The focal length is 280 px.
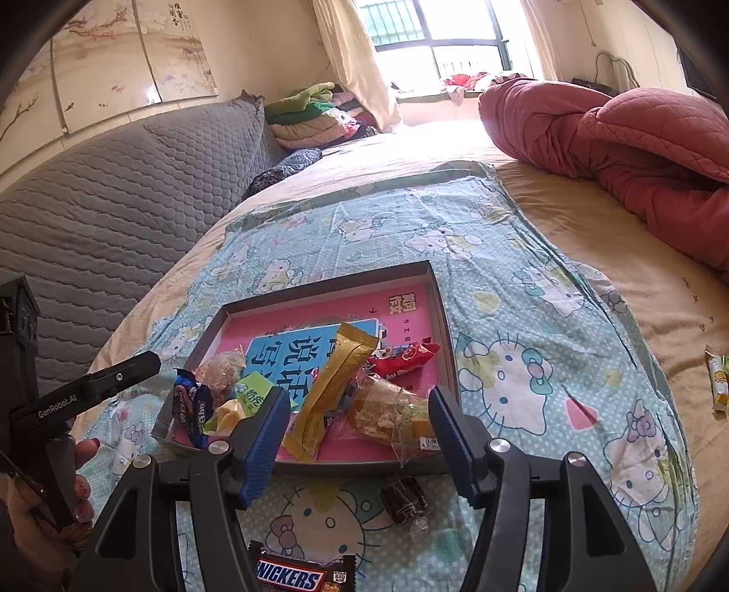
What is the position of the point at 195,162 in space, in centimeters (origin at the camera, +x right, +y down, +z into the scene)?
(-67.0, -63.2, 85.4)

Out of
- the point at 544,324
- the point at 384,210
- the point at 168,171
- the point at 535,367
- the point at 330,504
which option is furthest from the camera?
the point at 168,171

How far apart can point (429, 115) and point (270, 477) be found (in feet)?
9.496

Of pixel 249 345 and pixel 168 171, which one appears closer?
pixel 249 345

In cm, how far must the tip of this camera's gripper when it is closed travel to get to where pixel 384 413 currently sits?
6.6

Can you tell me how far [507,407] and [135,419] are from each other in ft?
1.455

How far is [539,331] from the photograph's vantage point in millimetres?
236

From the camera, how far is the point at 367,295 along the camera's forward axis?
342 mm

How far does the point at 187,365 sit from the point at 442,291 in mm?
327

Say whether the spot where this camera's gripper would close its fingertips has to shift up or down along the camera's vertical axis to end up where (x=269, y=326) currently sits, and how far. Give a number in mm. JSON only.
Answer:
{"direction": "up", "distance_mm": 27}

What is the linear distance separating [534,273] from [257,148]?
4.874 feet

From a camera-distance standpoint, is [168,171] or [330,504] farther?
[168,171]

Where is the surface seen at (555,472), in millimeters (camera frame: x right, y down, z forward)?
(60, 48, 62)

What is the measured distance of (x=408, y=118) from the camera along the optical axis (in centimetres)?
212.8

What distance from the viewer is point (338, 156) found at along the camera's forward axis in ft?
3.875

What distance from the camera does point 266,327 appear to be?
35.5 cm

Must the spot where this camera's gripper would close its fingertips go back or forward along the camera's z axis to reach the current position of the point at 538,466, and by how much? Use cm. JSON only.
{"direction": "back", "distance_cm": 6.3}

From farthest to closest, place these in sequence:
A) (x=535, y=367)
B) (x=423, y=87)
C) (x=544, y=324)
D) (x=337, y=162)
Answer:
(x=423, y=87) → (x=337, y=162) → (x=544, y=324) → (x=535, y=367)

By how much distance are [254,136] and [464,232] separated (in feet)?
4.605

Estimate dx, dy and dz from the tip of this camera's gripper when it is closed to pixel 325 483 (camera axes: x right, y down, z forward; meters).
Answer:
(-0.028, 0.089, 0.057)

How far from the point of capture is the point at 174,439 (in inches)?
9.32

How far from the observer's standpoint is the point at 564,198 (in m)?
0.406

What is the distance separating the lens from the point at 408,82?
2258 millimetres

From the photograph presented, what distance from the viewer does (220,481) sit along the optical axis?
2.37 inches

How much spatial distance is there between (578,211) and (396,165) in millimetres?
565

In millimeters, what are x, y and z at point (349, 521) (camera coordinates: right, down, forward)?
(-8, 142, 159)
